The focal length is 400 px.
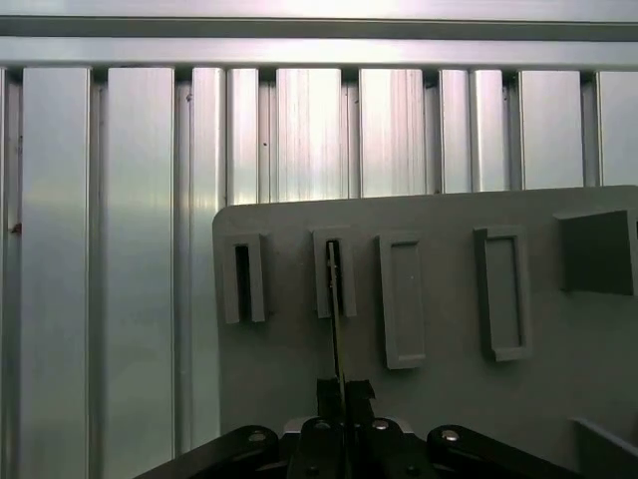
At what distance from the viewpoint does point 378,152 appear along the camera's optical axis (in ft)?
0.625

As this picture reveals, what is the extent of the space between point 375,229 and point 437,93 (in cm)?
7.6

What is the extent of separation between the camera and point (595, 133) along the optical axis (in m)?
0.197

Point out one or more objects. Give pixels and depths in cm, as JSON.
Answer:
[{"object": "ribbed aluminium table", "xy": [121, 250], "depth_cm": 18.6}, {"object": "ram", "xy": [336, 300], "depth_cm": 16.3}]

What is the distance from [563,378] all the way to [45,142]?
0.882 feet

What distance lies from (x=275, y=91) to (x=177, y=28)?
55 millimetres

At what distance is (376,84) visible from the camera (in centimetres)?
19.1

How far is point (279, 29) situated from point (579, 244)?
17.2 centimetres

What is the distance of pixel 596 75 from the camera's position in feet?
0.642

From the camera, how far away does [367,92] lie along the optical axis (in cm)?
19.1

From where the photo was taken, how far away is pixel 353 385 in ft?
0.497

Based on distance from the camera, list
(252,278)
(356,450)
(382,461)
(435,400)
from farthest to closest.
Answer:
1. (435,400)
2. (252,278)
3. (356,450)
4. (382,461)

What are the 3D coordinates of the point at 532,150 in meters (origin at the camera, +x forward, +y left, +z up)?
(0.193, -0.106, 0.047)

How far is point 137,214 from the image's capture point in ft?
0.612

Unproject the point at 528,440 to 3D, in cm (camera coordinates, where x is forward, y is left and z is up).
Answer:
(18.1, -9.8, -9.0)

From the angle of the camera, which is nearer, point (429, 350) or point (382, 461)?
point (382, 461)

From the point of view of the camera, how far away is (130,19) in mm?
187

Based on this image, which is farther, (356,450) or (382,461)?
(356,450)
